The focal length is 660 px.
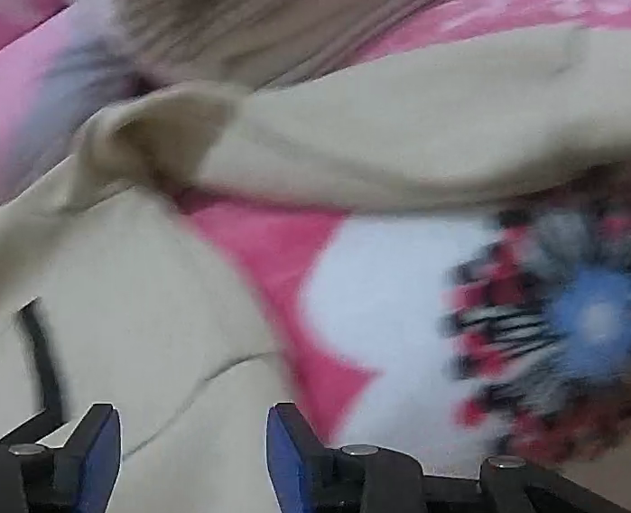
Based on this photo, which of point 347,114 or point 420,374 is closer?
point 420,374

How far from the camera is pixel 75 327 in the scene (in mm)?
327

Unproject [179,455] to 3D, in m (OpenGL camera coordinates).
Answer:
(-0.050, -0.075, -0.240)

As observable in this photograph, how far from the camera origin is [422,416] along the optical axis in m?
0.232

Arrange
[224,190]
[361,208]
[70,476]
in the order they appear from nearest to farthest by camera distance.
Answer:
1. [70,476]
2. [361,208]
3. [224,190]

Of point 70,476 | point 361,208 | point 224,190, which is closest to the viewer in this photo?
point 70,476

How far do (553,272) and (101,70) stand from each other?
1.515 feet

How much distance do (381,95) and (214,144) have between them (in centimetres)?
9.8

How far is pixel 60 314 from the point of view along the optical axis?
34.1 centimetres

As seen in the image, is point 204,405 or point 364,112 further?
point 364,112

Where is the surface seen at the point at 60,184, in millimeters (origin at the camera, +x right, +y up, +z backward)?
(-158, 46, -398)

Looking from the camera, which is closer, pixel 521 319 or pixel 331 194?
pixel 521 319

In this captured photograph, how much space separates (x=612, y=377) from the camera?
235 millimetres

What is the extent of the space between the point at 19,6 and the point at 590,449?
0.674 metres

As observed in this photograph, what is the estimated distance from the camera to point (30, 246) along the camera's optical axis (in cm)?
39.1

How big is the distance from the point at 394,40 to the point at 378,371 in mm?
265

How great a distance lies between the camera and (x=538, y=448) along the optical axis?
23.1 cm

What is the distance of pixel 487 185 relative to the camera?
261mm

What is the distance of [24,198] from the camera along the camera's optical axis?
40.0 cm

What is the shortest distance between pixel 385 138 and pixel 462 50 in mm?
73

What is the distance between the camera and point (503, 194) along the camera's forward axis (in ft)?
0.858

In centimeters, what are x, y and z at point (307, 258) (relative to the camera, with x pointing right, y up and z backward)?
(-0.4, -0.1, -30.6)

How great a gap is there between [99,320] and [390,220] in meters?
0.150
